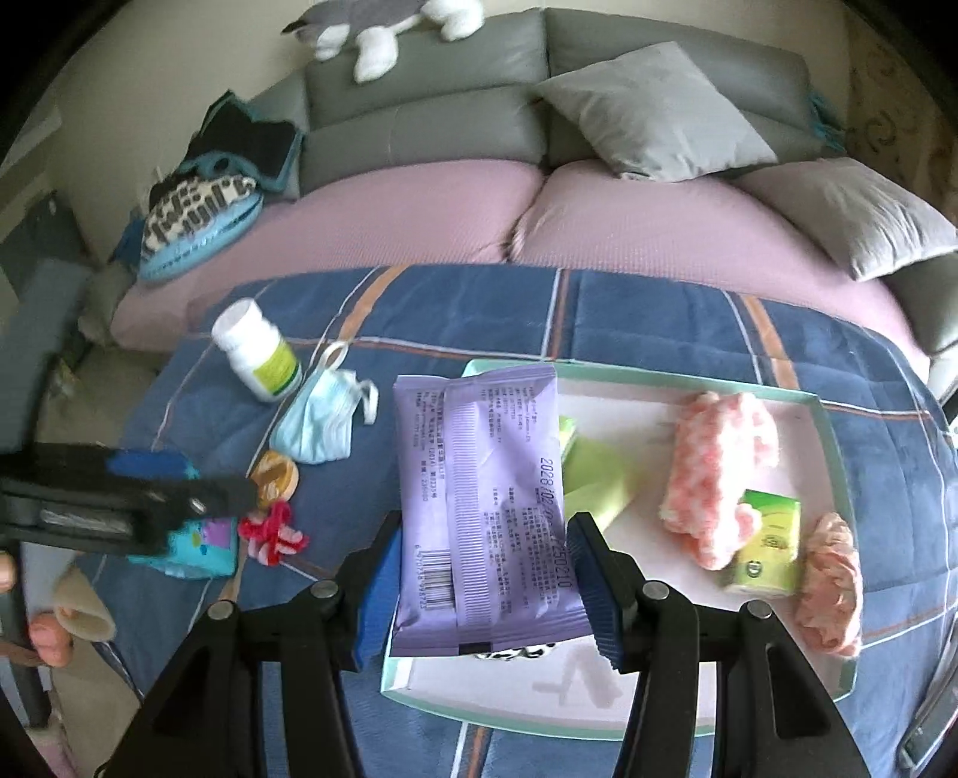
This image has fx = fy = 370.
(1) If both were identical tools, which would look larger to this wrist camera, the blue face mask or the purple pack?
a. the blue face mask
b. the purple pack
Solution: b
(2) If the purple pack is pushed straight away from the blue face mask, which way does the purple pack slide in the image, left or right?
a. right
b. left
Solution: a
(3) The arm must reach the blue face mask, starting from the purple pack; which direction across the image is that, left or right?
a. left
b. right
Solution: a
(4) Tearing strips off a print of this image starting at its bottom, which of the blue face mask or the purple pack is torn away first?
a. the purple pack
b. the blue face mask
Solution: a
